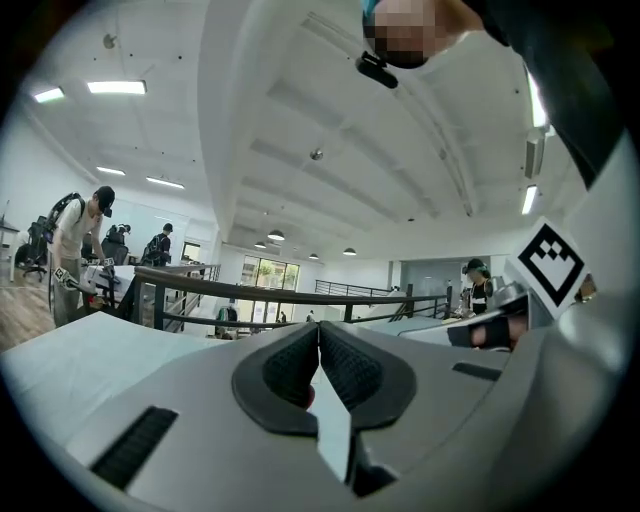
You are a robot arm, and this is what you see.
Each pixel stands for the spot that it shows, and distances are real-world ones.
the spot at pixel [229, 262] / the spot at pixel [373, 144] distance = 5.83 meters
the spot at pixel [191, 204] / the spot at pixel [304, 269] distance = 4.74 meters
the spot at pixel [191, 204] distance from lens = 3.63 meters
